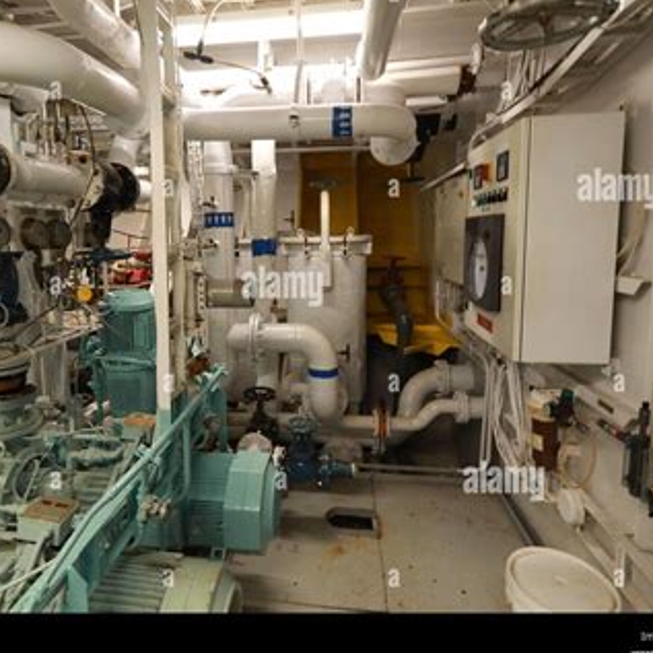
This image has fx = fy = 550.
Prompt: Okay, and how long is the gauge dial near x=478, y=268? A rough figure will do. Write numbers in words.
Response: Twenty-one centimetres

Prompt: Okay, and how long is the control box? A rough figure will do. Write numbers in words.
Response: Seventy-four centimetres

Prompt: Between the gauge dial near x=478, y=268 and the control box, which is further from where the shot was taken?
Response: The gauge dial

